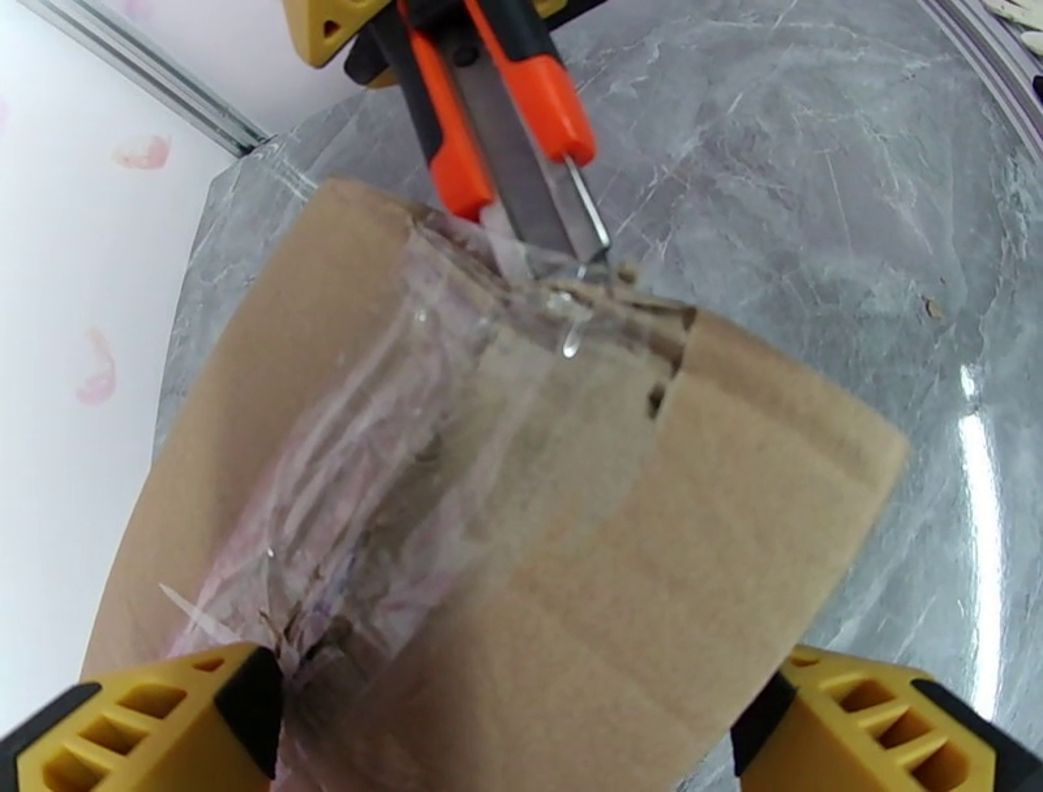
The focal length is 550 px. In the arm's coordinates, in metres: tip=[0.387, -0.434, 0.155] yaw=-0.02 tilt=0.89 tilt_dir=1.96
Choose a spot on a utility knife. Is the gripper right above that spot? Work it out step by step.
Utility knife: at (515, 125)
Where the gripper would land: (662, 618)
Offset right in the image ≈ 0.012 m (as if seen from straight overhead; perspective puts the point's pixel left of the landing spot)
Offset up in the image ≈ 0.094 m
Image right, in the arm's axes = (cos(yaw), sin(yaw)) = (cos(-0.02), sin(-0.02)) = (1.000, -0.020)
Image up, in the arm's axes = (-sin(yaw), cos(yaw)) = (0.020, 1.000)
Move = offset right × image right + offset up × image up = 0.012 × (1.000, -0.020) + 0.094 × (0.020, 1.000) = (0.014, 0.094) m
Target = tip + move = (0.387, -0.434) + (0.014, 0.094) = (0.401, -0.340) m
Length of the move = √(0.014² + 0.094²) = 0.095 m
Lined up (within 0.02 m)? 0.095 ≥ 0.02, so no
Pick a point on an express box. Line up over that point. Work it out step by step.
Express box: at (559, 547)
Where the gripper would land: (662, 618)
Offset right in the image ≈ 0.017 m (as if seen from straight overhead; perspective puts the point's pixel left of the landing spot)
Offset up in the image ≈ 0.022 m
Image right, in the arm's axes = (cos(yaw), sin(yaw)) = (cos(-0.02), sin(-0.02)) = (1.000, -0.020)
Image up, in the arm's axes = (-sin(yaw), cos(yaw)) = (0.020, 1.000)
Move = offset right × image right + offset up × image up = 0.017 × (1.000, -0.020) + 0.022 × (0.020, 1.000) = (0.017, 0.022) m
Target = tip + move = (0.387, -0.434) + (0.017, 0.022) = (0.404, -0.412) m
Length of the move = √(0.017² + 0.022²) = 0.028 m
Lined up before moving (within 0.02 m)? 0.028 ≥ 0.02, so no
